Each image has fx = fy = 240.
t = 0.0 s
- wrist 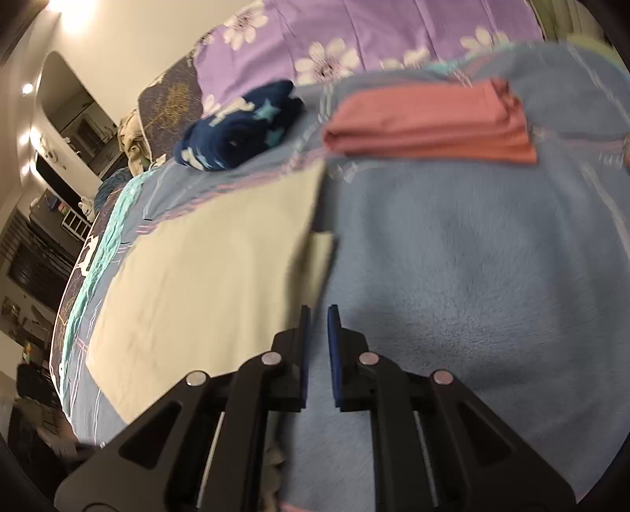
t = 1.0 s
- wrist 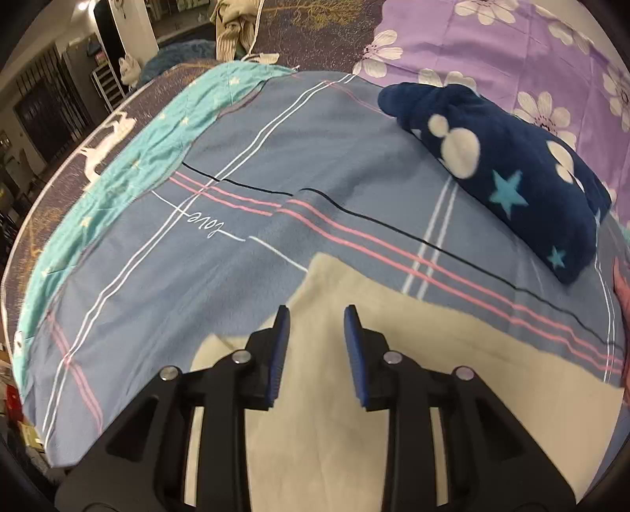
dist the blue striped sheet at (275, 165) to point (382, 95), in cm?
19.7

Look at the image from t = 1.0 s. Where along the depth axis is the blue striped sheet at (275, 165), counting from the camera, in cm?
32.4

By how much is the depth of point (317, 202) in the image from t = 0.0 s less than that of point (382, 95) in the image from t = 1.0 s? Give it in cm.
8.8

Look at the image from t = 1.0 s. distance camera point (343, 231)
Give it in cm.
22.1

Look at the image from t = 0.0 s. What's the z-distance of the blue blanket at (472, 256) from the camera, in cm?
12.2

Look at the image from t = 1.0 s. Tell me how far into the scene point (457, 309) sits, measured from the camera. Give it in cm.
17.0

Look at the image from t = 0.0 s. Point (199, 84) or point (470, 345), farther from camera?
point (199, 84)

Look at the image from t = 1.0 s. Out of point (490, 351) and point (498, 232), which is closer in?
point (490, 351)

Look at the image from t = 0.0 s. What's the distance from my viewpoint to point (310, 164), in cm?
26.1

